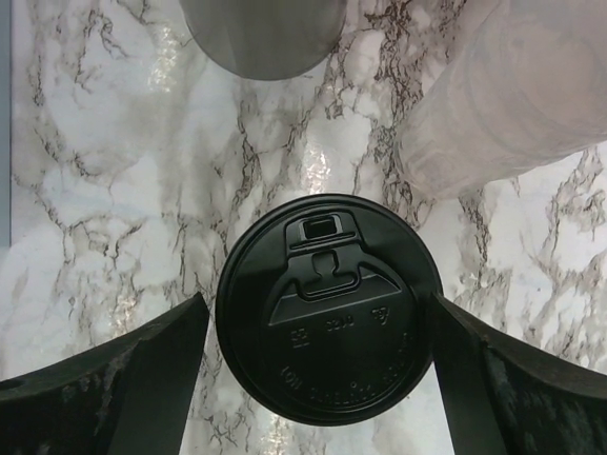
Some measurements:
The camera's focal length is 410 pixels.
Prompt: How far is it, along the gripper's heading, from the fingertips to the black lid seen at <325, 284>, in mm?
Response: about 8 mm

